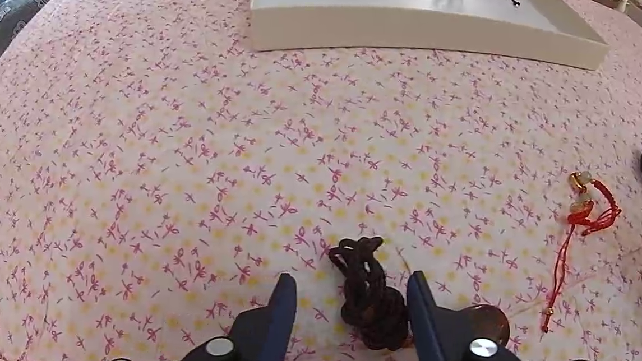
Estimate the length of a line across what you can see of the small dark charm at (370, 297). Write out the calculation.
Actual span ≈ 4.4 cm
Edges: (358, 240), (381, 349)
Span in pixels = sqrt((381 - 358)^2 + (349 - 240)^2) = 111 px
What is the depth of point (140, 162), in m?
0.16
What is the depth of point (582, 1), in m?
0.40
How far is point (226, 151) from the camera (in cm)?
17.1
